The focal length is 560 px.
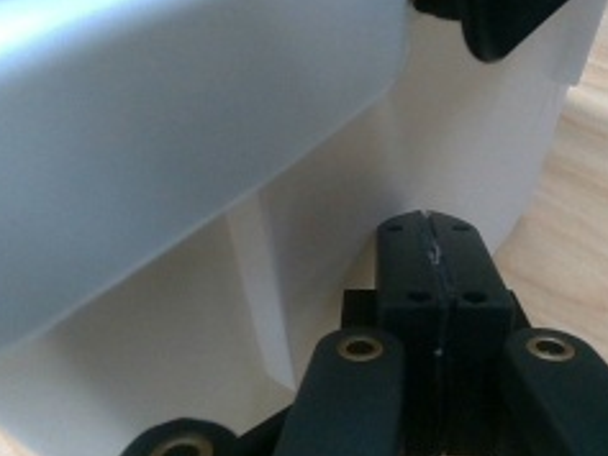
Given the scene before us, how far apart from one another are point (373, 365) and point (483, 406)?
0.070 feet

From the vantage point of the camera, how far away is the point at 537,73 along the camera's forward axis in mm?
140

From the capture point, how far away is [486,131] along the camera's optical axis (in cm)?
12.5

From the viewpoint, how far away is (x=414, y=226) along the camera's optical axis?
0.331ft

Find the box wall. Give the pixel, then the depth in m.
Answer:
[465, 147], 0.119 m

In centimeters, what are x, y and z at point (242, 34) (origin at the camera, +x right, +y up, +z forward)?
(-0.6, 1.9, 5.6)

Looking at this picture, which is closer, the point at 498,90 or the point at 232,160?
the point at 232,160

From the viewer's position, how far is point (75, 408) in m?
0.08

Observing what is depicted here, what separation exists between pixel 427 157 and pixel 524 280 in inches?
3.73

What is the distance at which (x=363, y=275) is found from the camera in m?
0.11

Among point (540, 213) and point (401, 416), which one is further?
point (540, 213)

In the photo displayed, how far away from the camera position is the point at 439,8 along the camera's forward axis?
0.242 ft

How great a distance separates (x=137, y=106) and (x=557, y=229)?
6.85 inches

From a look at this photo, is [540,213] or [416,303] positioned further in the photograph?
[540,213]

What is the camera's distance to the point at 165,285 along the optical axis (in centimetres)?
7.5

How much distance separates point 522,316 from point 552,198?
0.441 ft

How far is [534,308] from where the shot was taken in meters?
0.17

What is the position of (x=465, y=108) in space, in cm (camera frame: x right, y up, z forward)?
(3.2, 2.3, 10.6)
